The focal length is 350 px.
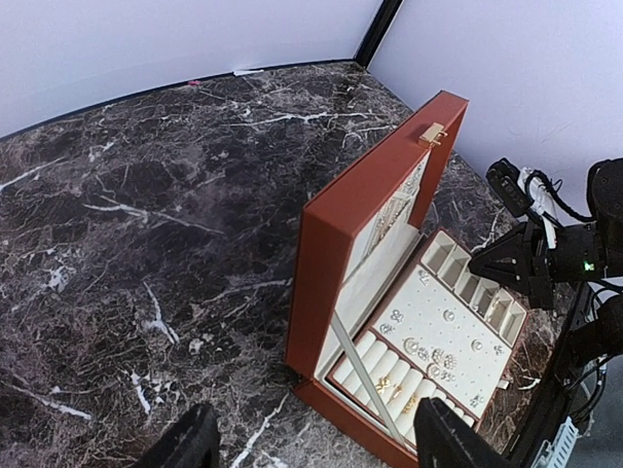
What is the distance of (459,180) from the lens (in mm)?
617

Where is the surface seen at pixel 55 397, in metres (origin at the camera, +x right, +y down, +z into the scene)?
(-0.227, 0.145, 0.232)

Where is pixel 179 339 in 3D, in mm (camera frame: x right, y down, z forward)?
(-125, 100, 308)

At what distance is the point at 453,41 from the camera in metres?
0.642

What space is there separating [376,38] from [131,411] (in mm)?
865

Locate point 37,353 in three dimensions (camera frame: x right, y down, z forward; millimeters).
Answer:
(-254, 111, 246)

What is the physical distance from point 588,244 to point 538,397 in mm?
272

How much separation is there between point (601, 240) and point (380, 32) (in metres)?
0.707

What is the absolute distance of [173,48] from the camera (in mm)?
476

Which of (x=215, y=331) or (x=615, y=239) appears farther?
(x=215, y=331)

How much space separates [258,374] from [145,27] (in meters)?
0.481

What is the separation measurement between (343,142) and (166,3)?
353 millimetres

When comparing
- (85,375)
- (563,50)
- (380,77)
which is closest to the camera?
(85,375)

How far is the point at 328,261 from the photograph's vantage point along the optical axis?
174 mm

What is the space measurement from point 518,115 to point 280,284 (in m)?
0.589

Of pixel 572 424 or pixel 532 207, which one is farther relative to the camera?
pixel 572 424

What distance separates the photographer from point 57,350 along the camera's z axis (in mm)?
256

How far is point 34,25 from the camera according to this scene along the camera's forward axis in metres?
0.287

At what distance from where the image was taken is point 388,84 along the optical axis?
0.812 meters

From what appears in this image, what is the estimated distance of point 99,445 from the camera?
22.6 centimetres

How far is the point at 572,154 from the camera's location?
549mm

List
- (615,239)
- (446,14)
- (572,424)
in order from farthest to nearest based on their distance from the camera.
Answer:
(446,14)
(572,424)
(615,239)

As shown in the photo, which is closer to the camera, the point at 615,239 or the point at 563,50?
the point at 615,239
